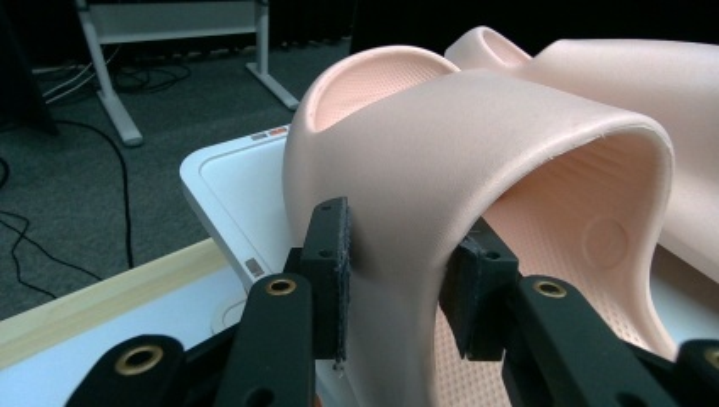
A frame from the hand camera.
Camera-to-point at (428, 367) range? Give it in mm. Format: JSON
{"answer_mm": 90}

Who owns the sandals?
I can't tell from the photo who owns them.

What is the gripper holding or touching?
The gripper's jaws are on either side of the strap of a pale pink slide sandal.

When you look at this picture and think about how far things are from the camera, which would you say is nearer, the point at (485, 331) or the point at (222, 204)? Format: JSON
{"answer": "point at (485, 331)"}

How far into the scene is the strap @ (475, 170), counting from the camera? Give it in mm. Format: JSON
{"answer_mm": 84}

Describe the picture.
A black two-jaw gripper is at the strap of a pale pink slide sandal, with another pink sandal beside it, a white tray-like surface underneath, and a dark carpeted floor with cables and white table legs behind.

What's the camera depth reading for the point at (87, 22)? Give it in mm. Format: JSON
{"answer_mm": 1382}

